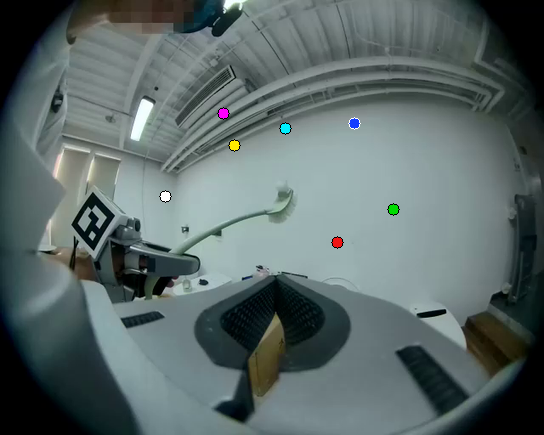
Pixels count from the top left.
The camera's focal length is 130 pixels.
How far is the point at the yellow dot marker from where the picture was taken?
192 cm
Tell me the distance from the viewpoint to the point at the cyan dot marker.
146 cm
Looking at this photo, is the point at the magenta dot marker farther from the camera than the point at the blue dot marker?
yes
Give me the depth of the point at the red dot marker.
106 cm
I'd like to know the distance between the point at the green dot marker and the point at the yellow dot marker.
226 cm
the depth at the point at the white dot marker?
277 cm
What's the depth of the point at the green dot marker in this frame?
85 cm
